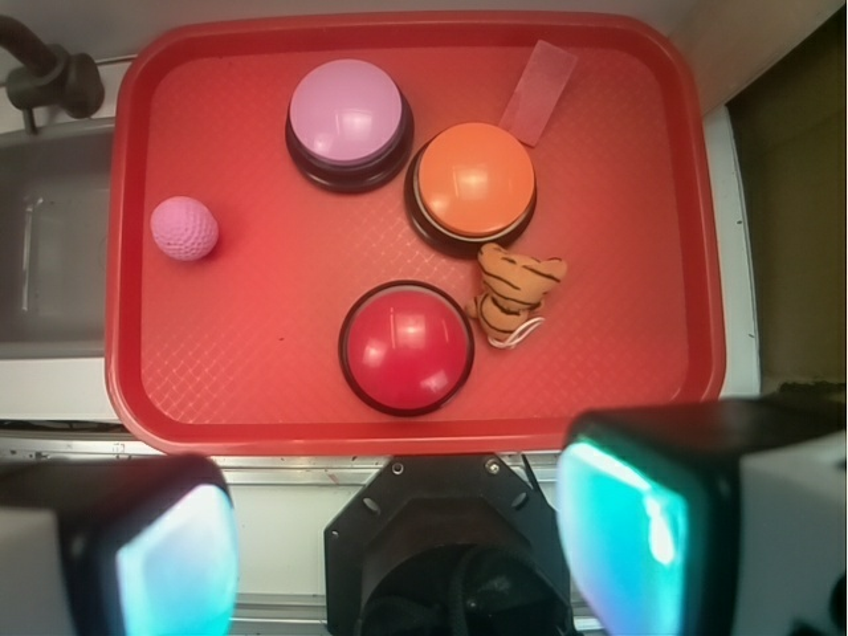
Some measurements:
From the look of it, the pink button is 268 millimetres from the camera.
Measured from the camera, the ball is 265 millimetres away.
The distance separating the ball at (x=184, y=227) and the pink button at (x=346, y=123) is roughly 119 millimetres.
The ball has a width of 40 millimetres.
